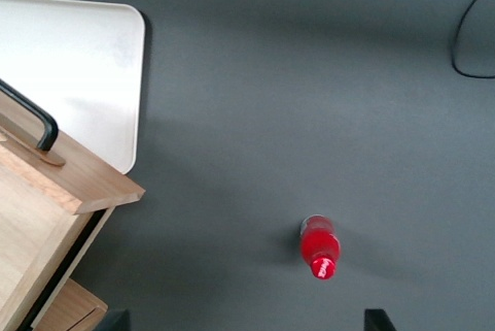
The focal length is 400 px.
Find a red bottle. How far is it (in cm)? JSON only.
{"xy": [319, 242], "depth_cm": 49.3}
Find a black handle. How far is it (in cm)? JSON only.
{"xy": [44, 144], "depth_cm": 37.2}
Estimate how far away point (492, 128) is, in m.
0.595
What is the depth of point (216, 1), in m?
0.603
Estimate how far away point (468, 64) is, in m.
0.588
